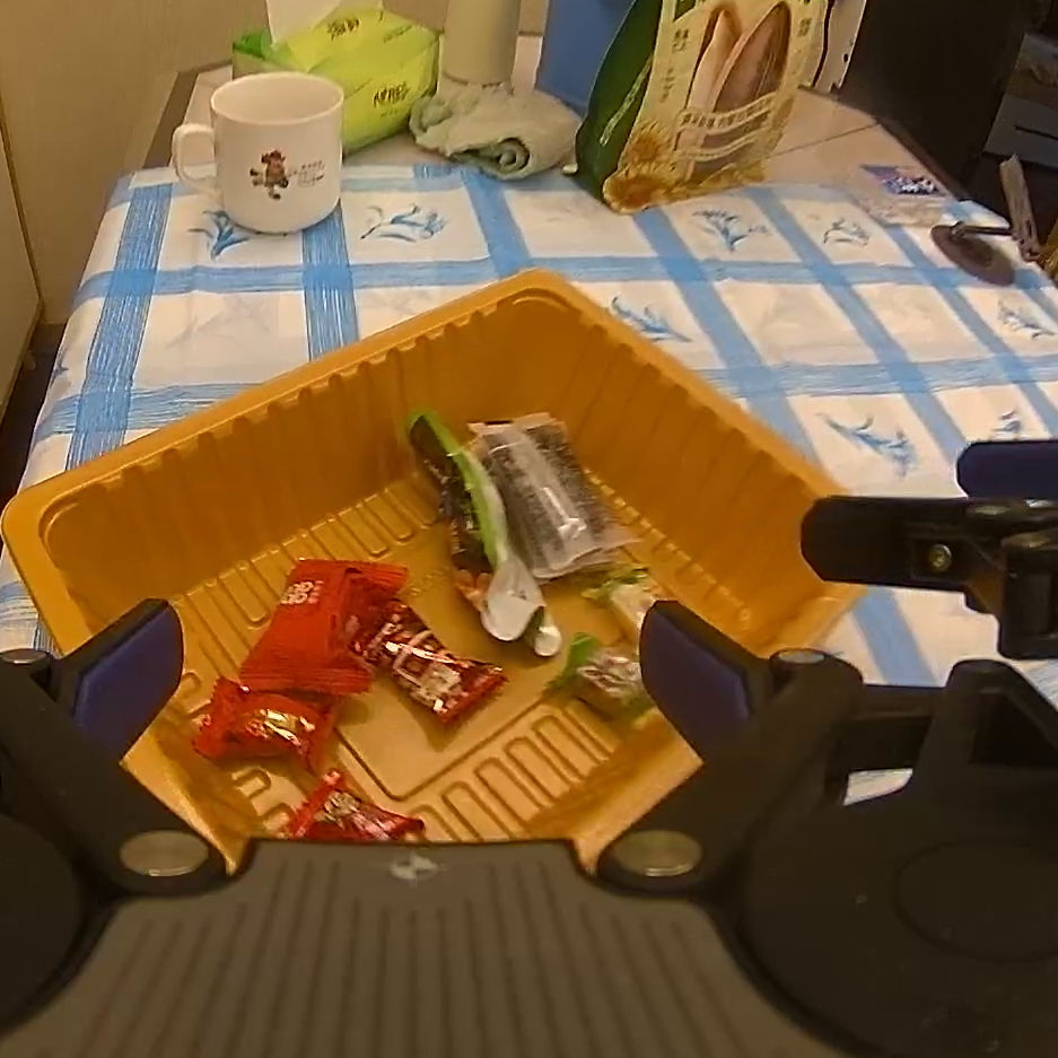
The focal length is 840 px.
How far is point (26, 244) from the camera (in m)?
1.360
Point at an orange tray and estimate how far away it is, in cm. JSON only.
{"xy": [204, 510], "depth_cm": 32.5}
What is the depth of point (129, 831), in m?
0.062
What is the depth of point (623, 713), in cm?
29.5
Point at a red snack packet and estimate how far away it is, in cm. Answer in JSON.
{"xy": [448, 683], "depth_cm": 29.1}
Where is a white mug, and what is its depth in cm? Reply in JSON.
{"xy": [273, 133], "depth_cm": 47.2}
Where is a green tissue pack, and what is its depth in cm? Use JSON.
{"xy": [379, 57], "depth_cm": 59.4}
